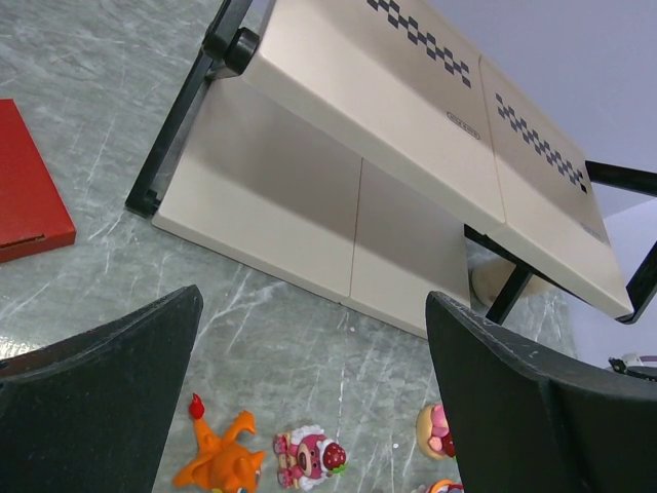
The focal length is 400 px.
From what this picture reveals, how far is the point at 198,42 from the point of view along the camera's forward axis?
519 millimetres

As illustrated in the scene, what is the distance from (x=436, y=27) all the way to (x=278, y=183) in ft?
0.772

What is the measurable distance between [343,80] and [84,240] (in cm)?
26.2

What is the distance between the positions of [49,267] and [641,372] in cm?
59.0

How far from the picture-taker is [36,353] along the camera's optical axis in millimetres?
86

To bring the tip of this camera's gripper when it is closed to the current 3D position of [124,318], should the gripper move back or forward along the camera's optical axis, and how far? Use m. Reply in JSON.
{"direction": "back", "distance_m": 0.040}

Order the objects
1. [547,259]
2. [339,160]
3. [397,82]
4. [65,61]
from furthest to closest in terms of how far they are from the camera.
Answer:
[339,160] → [65,61] → [547,259] → [397,82]

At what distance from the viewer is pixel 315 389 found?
0.432m

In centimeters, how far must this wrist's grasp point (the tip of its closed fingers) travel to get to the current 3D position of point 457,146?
23.6

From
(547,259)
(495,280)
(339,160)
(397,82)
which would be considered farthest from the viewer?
(495,280)

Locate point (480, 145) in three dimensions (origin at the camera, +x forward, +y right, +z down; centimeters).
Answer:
(35.8, 13.8, -9.3)

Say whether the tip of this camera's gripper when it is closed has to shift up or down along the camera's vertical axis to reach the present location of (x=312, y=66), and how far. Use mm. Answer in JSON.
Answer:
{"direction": "up", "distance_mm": 132}

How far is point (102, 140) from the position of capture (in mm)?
394

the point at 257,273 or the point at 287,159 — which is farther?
the point at 287,159

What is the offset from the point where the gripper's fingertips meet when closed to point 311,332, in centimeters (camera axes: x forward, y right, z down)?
(30.7, -1.2, 7.7)

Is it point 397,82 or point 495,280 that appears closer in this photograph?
point 397,82

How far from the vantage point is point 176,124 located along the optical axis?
360mm

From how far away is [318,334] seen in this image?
1.514ft

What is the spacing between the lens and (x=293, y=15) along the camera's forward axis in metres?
0.260

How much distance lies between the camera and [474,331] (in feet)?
0.329

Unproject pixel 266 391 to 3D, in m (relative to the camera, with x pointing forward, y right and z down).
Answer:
(0.398, -0.060, 0.142)

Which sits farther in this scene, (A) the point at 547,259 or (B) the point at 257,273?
(B) the point at 257,273

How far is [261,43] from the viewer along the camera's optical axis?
0.751 feet

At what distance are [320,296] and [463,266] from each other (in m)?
0.279

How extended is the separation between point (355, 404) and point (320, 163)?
0.301 m

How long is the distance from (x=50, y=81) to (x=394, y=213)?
0.432 metres

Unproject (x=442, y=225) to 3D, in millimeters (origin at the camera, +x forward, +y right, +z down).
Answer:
(651, 188, -38)
